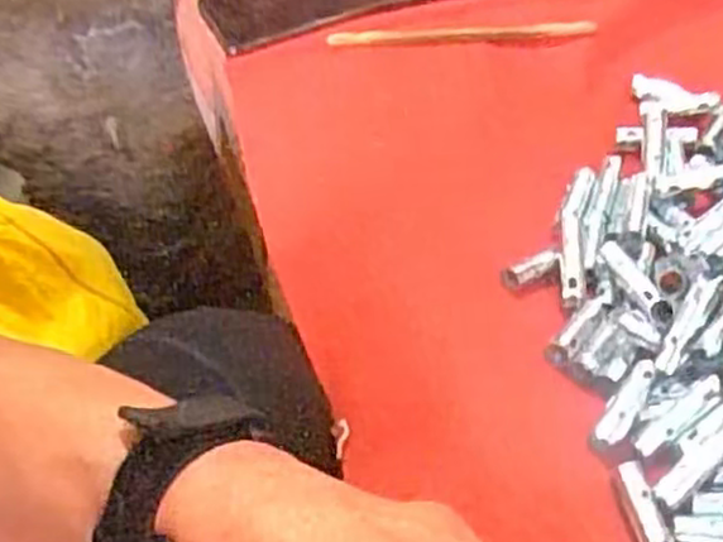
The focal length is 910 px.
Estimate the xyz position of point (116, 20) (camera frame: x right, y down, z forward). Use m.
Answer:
(-0.203, -0.208, 0.810)

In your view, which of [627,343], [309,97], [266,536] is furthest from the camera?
[309,97]

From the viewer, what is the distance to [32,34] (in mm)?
802

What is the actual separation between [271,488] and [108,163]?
68.0 cm

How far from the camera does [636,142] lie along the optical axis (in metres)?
0.442

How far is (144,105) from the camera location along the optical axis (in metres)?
0.866

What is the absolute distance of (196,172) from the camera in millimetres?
901

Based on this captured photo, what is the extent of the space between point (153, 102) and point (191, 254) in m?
0.152

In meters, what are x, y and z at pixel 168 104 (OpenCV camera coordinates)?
(-0.174, -0.150, 0.868)

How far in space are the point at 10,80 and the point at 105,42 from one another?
8.6 cm

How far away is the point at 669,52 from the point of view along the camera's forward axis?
506mm

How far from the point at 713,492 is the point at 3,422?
0.237 metres

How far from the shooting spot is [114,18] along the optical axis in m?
0.809

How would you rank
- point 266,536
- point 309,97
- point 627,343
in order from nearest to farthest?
point 266,536
point 627,343
point 309,97

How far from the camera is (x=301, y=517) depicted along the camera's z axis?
0.245m

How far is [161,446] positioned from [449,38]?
1.017 feet

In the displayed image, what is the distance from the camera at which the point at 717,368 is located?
321 millimetres

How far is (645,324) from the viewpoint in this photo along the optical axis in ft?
1.127

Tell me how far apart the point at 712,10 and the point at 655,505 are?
331 mm

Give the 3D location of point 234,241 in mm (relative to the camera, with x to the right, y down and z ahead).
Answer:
(-124, -26, 927)

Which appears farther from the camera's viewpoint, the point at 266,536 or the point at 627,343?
the point at 627,343

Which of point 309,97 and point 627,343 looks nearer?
point 627,343
